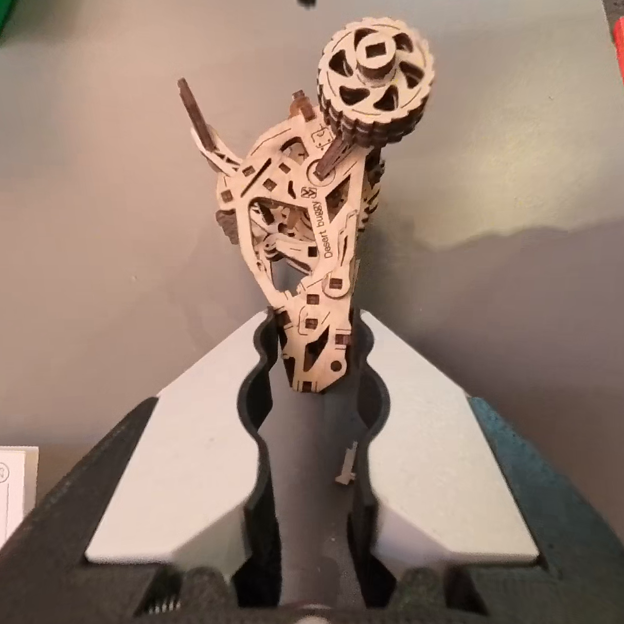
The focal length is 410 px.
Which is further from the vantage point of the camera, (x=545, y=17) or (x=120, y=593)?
(x=545, y=17)

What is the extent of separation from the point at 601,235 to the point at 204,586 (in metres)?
0.223

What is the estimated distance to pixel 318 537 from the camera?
0.143 m

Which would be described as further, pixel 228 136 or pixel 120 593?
pixel 228 136

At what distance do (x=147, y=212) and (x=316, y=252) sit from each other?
0.351 feet

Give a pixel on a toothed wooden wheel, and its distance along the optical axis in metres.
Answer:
(375, 82), 0.122 metres

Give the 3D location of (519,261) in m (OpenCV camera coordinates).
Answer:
(0.096, -0.022, 0.195)

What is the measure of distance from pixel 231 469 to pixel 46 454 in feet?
0.417

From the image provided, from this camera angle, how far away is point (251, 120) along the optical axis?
24.0 cm

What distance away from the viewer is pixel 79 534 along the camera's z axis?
0.203 feet

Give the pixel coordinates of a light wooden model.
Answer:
(303, 236)

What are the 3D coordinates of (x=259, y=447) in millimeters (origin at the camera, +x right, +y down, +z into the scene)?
(-10, 27, 78)

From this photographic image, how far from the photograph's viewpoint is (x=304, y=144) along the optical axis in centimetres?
14.5

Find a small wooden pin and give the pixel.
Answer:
(348,464)

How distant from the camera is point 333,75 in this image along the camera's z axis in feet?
0.402

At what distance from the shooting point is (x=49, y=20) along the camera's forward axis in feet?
0.926

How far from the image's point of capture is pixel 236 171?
14.9cm

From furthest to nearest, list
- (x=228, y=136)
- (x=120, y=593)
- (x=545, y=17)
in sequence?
(x=545, y=17) > (x=228, y=136) > (x=120, y=593)

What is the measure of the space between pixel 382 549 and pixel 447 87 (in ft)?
0.830

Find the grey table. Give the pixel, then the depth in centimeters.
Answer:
(36,210), 21.4 centimeters

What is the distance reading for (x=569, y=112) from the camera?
0.777 ft
